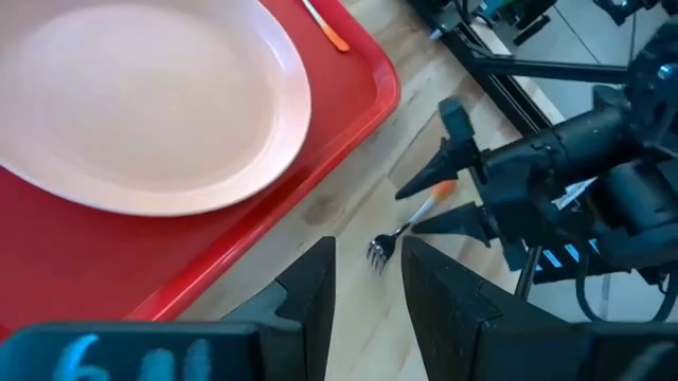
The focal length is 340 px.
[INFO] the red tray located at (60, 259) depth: 8.6 inches
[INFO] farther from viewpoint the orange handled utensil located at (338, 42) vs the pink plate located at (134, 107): the orange handled utensil
